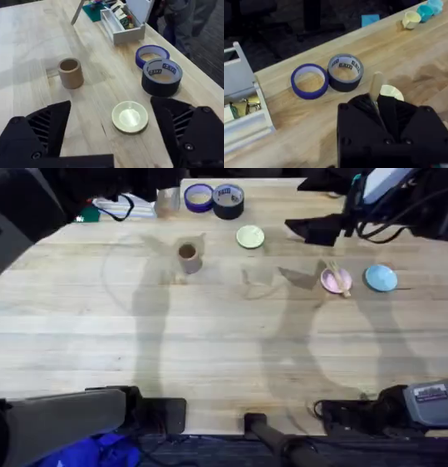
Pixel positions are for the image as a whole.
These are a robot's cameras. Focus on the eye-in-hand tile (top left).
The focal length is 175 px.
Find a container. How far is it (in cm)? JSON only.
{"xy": [70, 72], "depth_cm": 41.8}
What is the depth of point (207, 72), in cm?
163.7
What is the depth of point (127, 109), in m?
0.398
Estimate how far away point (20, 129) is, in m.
0.126
